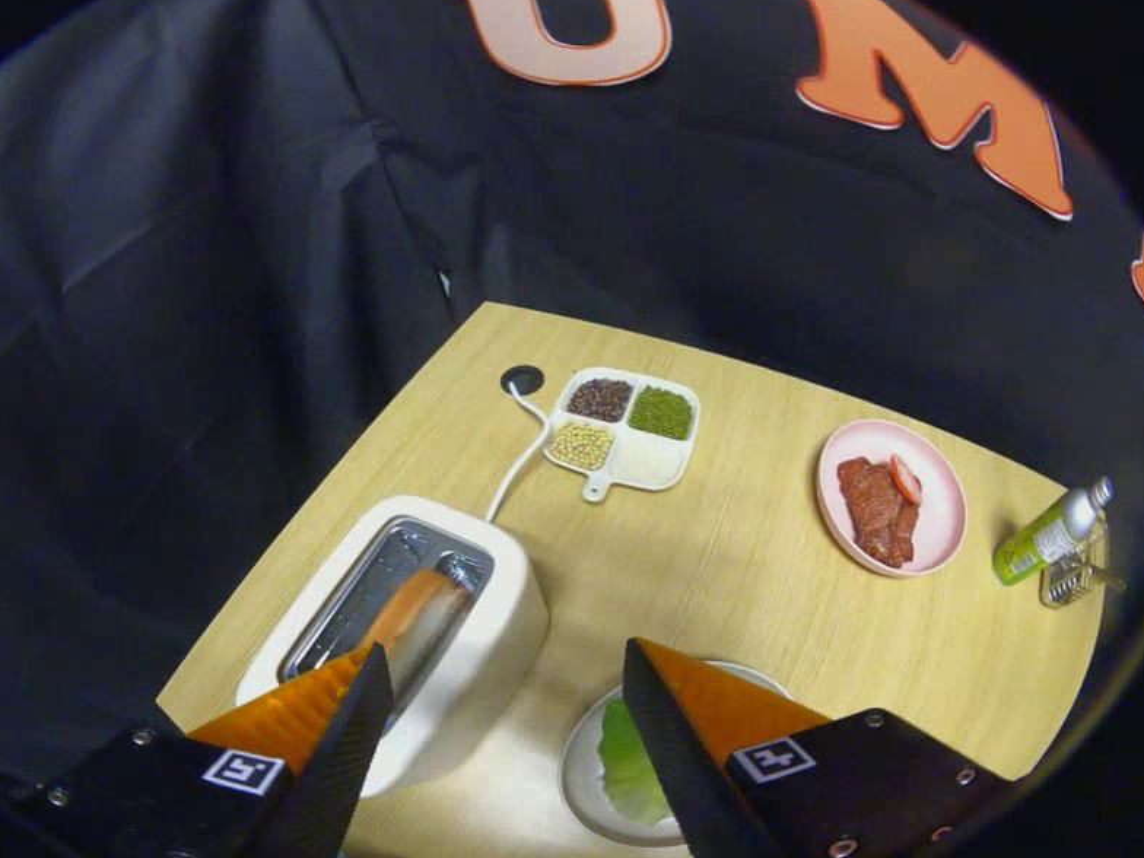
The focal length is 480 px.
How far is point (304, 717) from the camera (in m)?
0.094
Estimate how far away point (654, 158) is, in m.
0.490
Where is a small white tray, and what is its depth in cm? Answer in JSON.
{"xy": [647, 461], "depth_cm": 47.4}
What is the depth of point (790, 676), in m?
0.322
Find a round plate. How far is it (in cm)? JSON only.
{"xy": [874, 439], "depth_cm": 43.7}
